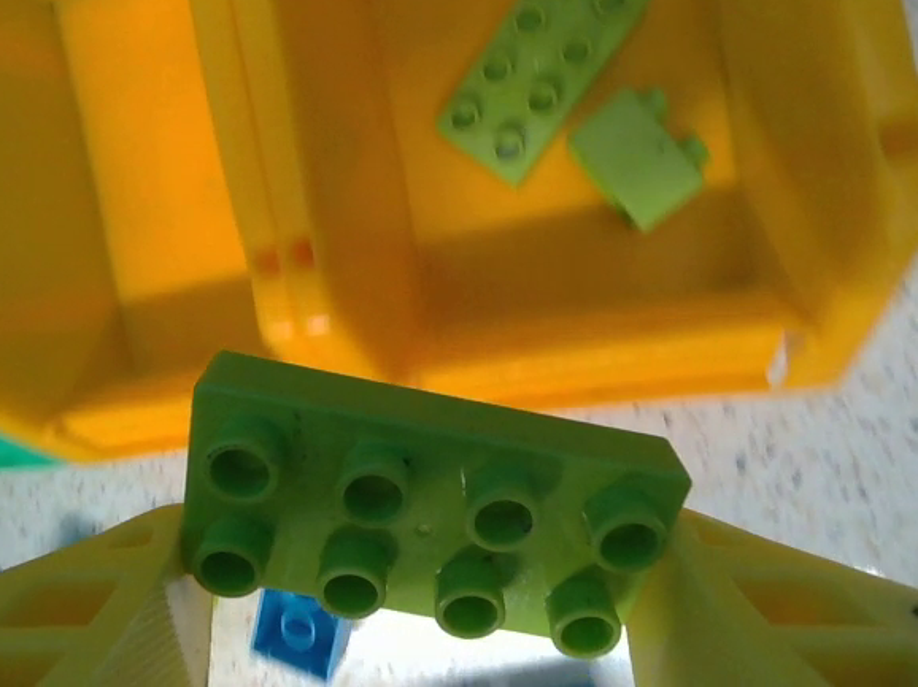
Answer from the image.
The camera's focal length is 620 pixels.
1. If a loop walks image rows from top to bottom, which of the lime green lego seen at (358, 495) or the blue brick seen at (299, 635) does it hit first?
the lime green lego
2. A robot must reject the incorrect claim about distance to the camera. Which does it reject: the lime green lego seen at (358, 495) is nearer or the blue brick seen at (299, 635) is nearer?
the blue brick is nearer
